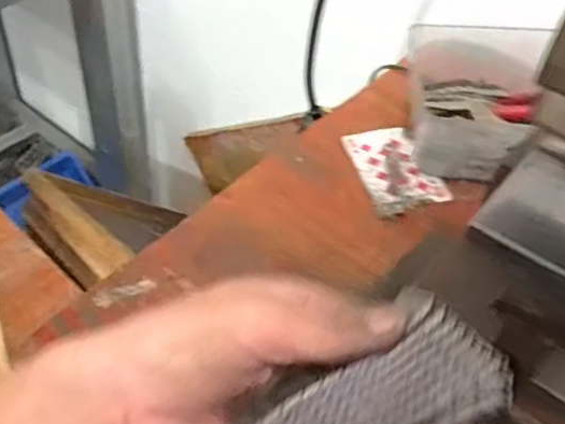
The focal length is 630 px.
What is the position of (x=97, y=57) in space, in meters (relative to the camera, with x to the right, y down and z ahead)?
(-0.320, -0.267, 1.030)

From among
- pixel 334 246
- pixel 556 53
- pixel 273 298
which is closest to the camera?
pixel 273 298

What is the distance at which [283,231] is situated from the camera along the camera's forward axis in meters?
0.47

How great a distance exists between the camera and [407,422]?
0.766 ft

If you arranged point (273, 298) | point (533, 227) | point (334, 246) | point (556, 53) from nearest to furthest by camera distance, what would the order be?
point (273, 298)
point (556, 53)
point (533, 227)
point (334, 246)

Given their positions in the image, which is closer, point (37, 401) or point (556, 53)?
point (37, 401)

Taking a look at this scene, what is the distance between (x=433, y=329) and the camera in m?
0.23

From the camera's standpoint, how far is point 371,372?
0.764 feet

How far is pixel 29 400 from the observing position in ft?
0.77

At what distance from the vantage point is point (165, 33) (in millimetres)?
1046

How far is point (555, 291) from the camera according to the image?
313mm

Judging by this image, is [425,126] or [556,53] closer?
[556,53]

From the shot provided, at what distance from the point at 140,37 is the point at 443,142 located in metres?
0.70

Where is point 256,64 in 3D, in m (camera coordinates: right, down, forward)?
(-0.049, -0.261, 1.097)

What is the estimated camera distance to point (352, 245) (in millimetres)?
472

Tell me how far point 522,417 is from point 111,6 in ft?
2.85

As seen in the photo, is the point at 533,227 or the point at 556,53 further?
the point at 533,227

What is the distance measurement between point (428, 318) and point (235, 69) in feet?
3.05

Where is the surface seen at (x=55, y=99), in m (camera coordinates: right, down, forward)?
(-0.573, -0.284, 1.495)

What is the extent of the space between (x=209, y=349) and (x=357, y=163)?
0.33 m

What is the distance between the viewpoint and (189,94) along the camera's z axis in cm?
113.0

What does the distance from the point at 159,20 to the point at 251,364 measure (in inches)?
36.08

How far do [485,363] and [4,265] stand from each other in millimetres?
603
